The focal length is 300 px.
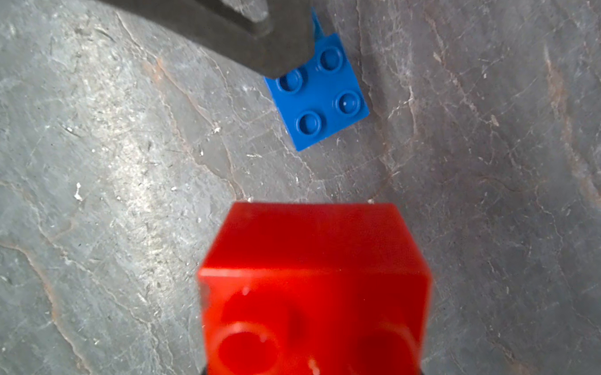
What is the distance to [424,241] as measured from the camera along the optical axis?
0.17 m

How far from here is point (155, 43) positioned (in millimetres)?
132

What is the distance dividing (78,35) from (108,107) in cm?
3.1

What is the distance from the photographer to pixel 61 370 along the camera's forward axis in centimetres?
16.5

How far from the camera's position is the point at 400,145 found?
0.510 ft

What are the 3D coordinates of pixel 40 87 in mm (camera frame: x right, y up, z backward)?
(-116, 42, -132)

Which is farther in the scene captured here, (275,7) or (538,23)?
(538,23)

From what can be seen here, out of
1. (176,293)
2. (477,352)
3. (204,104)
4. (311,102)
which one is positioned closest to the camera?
(311,102)

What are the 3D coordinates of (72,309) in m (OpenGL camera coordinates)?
(-0.113, -0.056, -0.158)

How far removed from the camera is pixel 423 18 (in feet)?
0.46

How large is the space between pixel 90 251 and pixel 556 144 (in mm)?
255

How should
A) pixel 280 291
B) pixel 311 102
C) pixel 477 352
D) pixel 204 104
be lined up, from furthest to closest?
pixel 477 352 → pixel 204 104 → pixel 311 102 → pixel 280 291

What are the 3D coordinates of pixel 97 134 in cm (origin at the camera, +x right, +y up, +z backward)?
(-9.4, 2.4, -13.9)

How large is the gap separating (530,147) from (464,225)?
0.06 meters

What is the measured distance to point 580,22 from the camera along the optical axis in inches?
5.87

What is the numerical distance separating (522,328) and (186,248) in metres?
0.21

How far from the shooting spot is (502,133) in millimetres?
160

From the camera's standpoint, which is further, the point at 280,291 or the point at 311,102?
the point at 311,102

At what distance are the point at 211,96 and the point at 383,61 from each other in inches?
3.42

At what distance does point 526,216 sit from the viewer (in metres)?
0.17

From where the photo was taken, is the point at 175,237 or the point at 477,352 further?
the point at 477,352

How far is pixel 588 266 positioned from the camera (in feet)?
0.61

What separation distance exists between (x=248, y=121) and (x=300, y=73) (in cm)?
4.1
